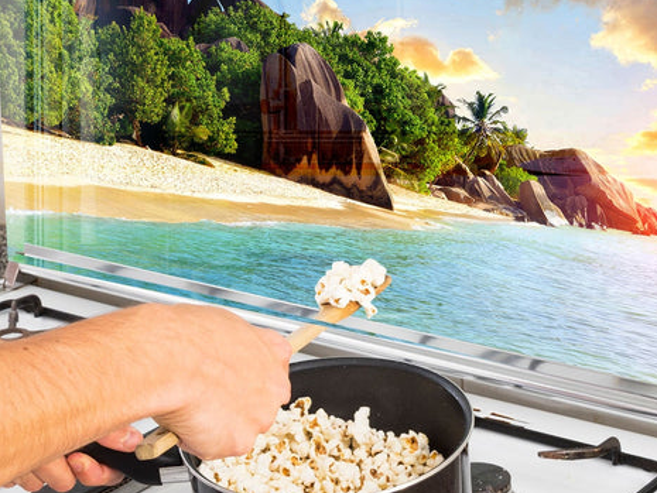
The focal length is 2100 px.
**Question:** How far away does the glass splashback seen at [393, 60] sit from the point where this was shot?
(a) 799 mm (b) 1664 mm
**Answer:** (b)

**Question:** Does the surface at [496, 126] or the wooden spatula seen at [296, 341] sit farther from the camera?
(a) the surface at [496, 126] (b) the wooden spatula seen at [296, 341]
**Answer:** (a)

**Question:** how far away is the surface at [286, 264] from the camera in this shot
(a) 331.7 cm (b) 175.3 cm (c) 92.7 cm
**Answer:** (b)

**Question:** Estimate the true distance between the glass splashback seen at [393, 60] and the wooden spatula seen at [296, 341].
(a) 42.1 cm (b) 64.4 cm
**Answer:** (a)

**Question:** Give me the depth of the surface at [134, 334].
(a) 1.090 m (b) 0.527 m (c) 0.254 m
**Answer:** (a)

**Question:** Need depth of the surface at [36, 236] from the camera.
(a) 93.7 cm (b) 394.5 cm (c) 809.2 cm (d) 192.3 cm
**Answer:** (d)

